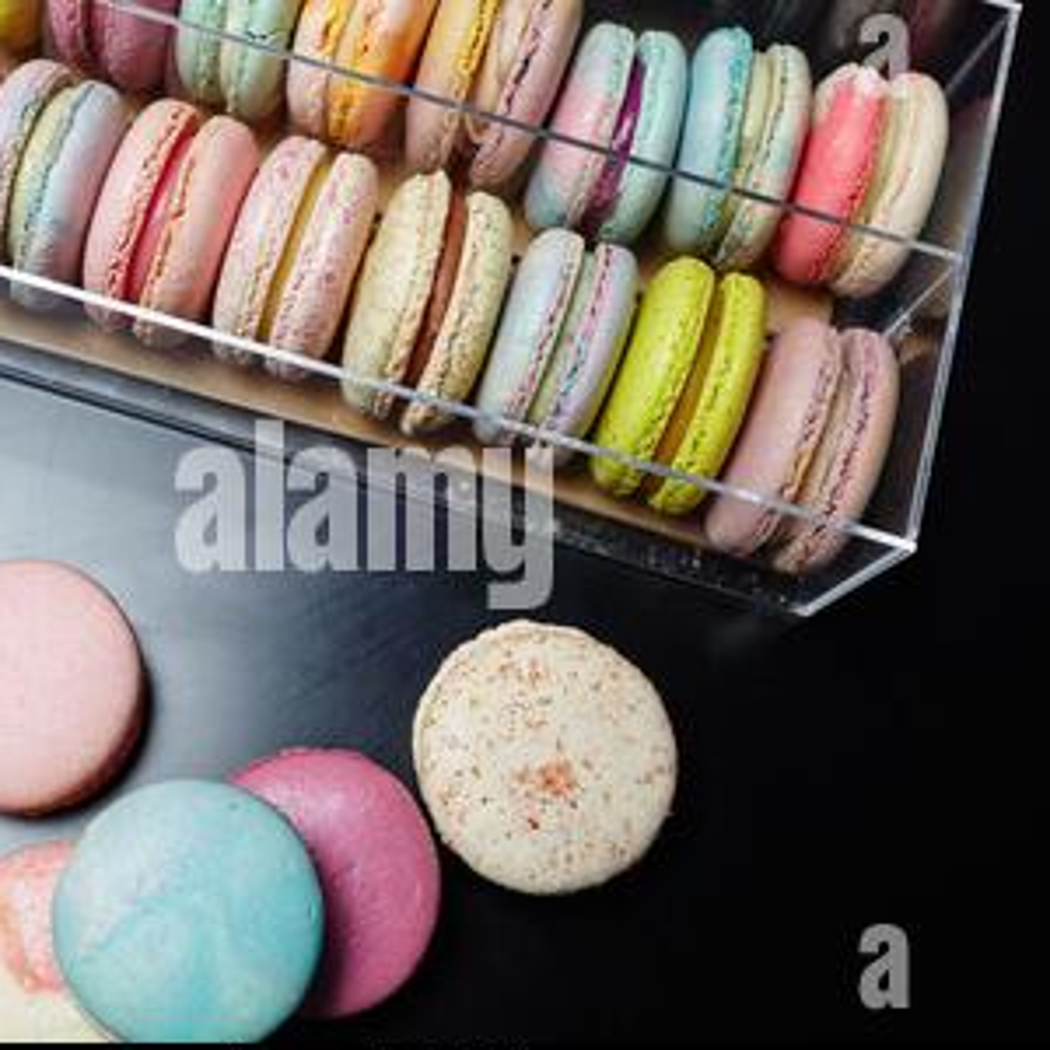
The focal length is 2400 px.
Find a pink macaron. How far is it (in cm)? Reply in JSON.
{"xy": [358, 869], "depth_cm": 40.9}
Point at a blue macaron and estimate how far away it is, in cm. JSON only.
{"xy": [190, 915], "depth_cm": 38.7}
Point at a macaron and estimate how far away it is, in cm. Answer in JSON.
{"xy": [544, 757], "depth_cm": 41.8}
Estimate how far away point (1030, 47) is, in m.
0.493
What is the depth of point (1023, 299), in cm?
47.4
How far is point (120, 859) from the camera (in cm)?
38.9
